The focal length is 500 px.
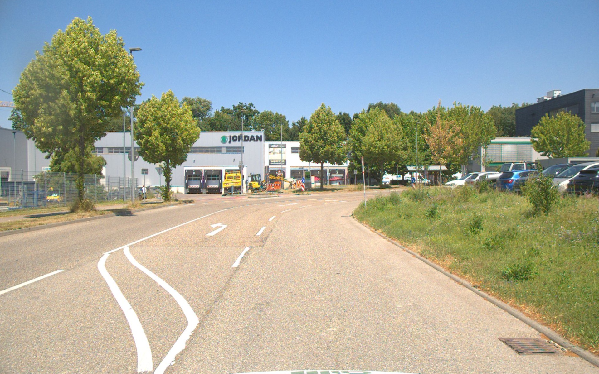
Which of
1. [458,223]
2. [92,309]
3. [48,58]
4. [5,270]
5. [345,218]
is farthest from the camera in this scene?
[345,218]

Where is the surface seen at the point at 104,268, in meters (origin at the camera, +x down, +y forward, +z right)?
(1.43, 8.93, -3.54)

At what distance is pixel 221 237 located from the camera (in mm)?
14146

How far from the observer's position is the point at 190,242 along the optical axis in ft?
42.8

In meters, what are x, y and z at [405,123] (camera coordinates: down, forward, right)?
(-8.53, 74.52, 14.88)

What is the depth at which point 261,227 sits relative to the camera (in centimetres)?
1763

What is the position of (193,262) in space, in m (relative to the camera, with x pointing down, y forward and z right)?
(1.45, 9.77, -2.15)

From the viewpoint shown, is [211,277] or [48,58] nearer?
[211,277]

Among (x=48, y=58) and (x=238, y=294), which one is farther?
(x=48, y=58)

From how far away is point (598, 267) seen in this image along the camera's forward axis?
7.58m

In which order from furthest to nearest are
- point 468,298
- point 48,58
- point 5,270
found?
1. point 48,58
2. point 5,270
3. point 468,298

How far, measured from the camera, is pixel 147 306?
6201 mm

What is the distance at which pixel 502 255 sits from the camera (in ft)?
30.5

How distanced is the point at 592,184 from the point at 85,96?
18480mm

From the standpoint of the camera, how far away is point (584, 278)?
7.21 meters

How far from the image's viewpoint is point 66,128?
19434 mm

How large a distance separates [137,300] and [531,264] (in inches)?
225

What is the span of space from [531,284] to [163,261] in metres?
6.56

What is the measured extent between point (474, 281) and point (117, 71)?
1697 centimetres

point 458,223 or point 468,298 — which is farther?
point 458,223

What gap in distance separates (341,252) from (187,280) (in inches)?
169

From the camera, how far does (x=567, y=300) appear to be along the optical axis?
5991 millimetres

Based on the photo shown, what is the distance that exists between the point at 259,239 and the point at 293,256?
337 centimetres
